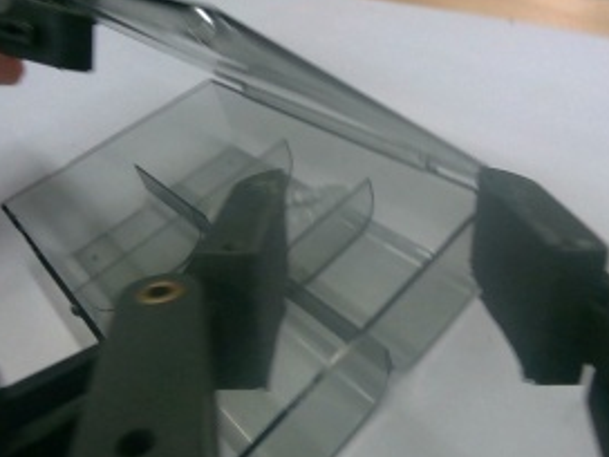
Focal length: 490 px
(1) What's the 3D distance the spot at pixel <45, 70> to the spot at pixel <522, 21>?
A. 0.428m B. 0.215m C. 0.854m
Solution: A. 0.428m
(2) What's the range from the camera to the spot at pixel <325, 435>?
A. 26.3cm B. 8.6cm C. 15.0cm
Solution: C. 15.0cm
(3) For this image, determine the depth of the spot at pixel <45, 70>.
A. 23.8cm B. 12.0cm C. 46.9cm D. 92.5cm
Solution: C. 46.9cm
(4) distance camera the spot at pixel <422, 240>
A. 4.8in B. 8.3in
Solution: B. 8.3in
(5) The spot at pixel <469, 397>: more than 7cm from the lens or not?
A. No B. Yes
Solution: B. Yes
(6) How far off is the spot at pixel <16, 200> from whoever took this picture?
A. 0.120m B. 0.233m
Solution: B. 0.233m
